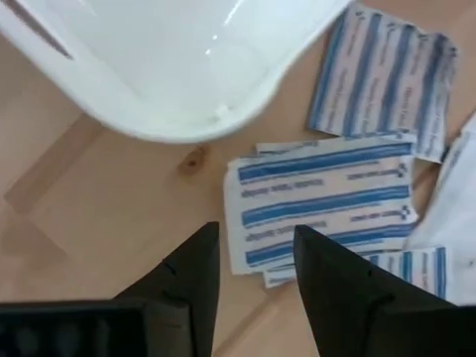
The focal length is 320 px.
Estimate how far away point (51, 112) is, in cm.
13.5
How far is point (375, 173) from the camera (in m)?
0.147
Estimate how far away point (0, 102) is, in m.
0.133
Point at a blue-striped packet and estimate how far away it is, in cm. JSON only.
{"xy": [322, 198], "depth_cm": 14.7}
